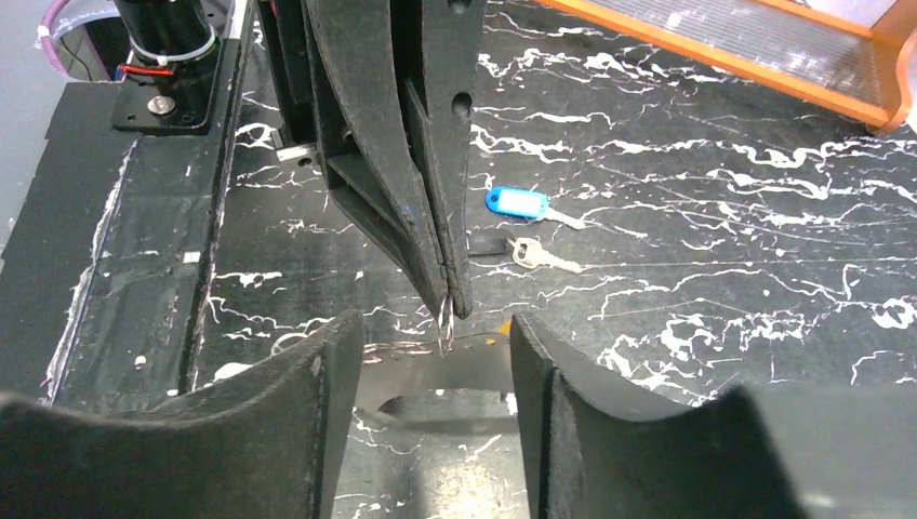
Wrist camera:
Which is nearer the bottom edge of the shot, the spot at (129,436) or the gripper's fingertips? The spot at (129,436).
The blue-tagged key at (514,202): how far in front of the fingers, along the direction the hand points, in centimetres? 19.3 cm.
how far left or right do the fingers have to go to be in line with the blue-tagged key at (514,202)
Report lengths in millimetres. Right: 54 mm.
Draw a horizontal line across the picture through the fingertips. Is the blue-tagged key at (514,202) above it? Yes.
